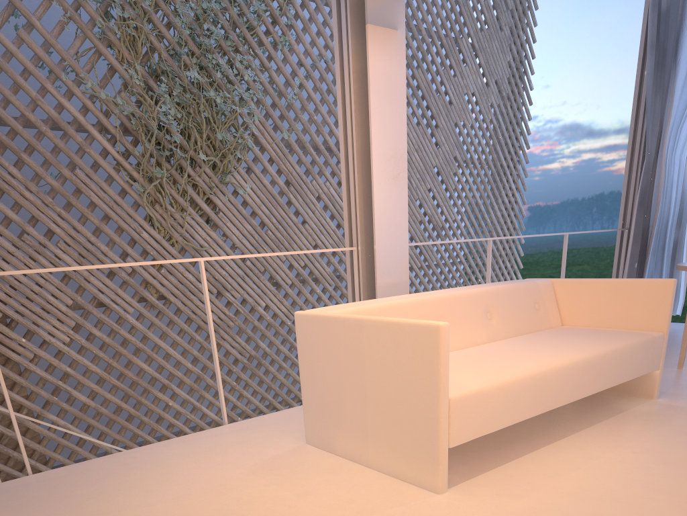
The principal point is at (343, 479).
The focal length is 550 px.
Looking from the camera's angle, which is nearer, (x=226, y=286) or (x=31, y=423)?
(x=31, y=423)

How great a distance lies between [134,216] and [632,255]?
2.51 m

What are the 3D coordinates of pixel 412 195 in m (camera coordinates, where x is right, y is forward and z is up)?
(0.52, 4.10, 2.11)

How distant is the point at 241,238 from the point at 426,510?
2654 millimetres

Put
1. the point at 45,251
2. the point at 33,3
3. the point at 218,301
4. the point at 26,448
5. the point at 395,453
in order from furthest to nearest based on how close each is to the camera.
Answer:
the point at 33,3, the point at 218,301, the point at 26,448, the point at 45,251, the point at 395,453

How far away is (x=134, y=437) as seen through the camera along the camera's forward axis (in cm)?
308

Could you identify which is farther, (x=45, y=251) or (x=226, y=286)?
(x=226, y=286)

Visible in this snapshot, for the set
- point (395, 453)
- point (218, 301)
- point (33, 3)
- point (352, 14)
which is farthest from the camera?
point (33, 3)

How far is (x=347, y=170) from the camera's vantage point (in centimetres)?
181

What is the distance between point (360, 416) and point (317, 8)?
3.28 metres

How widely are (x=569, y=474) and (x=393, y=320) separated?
0.51m

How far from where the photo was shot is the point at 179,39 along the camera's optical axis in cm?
265

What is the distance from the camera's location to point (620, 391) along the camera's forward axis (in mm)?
1760

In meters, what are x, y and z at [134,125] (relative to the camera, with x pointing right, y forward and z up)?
(-1.00, 2.63, 1.69)

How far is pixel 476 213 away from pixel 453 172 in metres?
0.45

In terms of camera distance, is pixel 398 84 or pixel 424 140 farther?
pixel 424 140

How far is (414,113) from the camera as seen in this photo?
3928 mm

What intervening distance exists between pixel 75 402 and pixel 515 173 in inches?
167

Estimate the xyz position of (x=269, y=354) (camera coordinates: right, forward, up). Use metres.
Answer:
(-0.47, 3.52, 0.80)

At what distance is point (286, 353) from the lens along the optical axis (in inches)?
142

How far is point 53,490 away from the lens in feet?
4.32

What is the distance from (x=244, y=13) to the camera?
290 centimetres

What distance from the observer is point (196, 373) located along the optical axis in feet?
10.5
